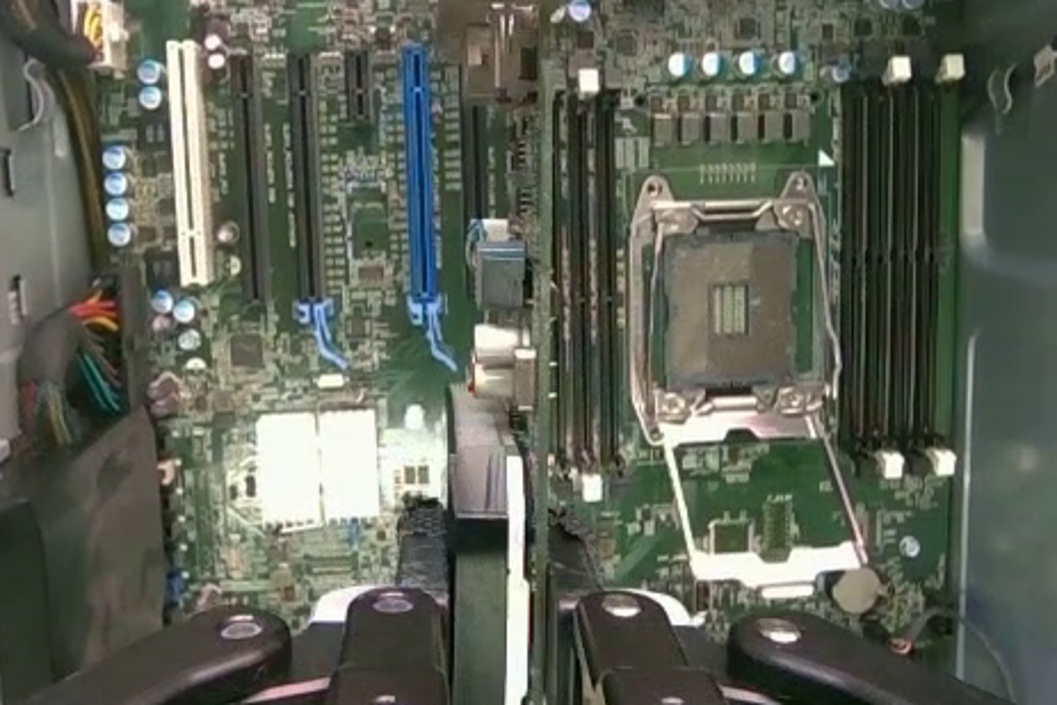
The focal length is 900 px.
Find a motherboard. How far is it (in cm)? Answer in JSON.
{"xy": [674, 247], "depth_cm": 33.8}
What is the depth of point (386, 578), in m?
0.348
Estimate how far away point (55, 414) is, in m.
0.265
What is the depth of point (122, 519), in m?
0.277
